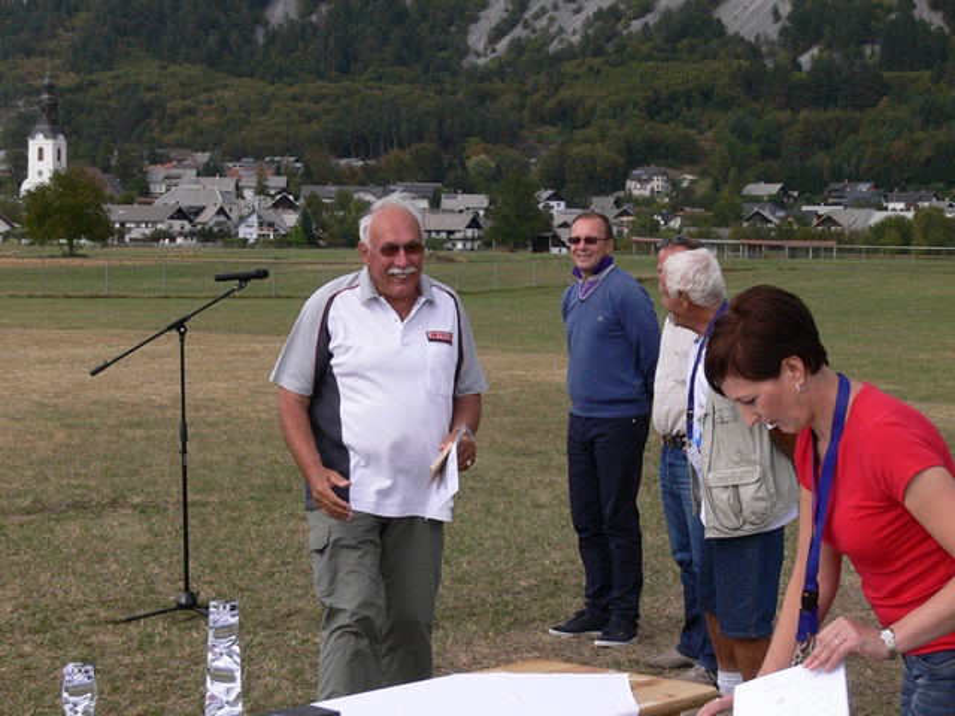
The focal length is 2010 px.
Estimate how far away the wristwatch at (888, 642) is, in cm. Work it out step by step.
Opposite edges: (884, 628), (896, 657)
Actual size ~ 5.2 cm
Size in pixels = sqrt((896 - 884)**2 + (657 - 628)**2) = 31 px
Depth = focal length * actual size / size in pixels = 2010 * 5.2 / 31 = 337.2 cm
